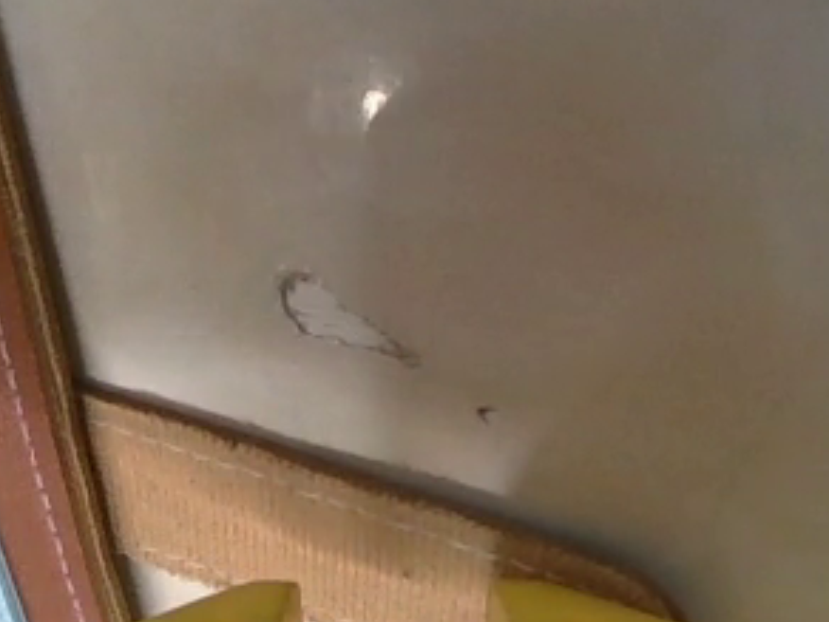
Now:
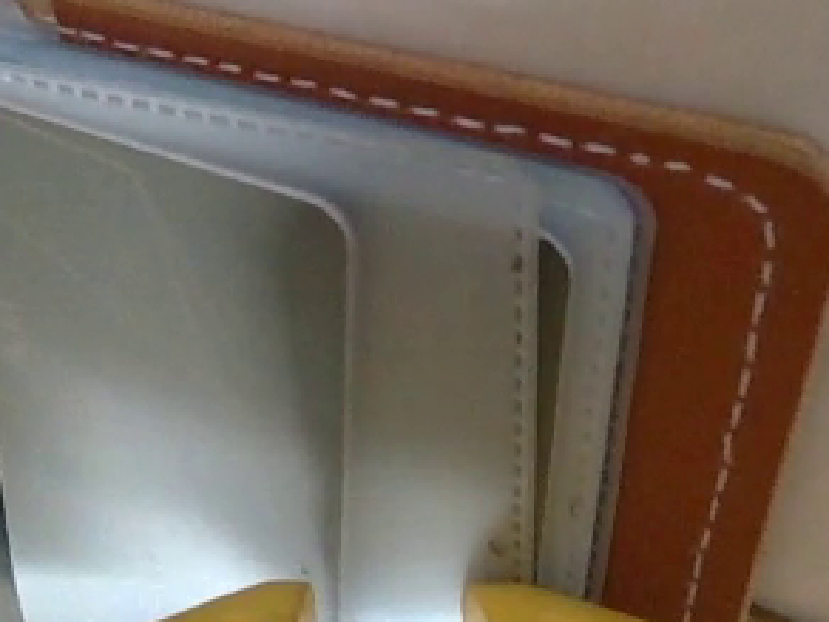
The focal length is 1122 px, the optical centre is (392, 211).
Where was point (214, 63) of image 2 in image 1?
out of view
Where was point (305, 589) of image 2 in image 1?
moved
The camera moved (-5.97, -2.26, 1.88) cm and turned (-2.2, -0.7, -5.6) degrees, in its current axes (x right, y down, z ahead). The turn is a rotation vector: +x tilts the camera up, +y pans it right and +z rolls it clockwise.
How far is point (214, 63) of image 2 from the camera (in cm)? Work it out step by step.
Same point in image 1: out of view, so can't triangulate
Estimated depth ≈ 7.8 cm
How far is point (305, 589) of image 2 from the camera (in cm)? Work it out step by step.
Same point in image 1: it moved, so can't triangulate
Estimated depth ≈ 8.8 cm
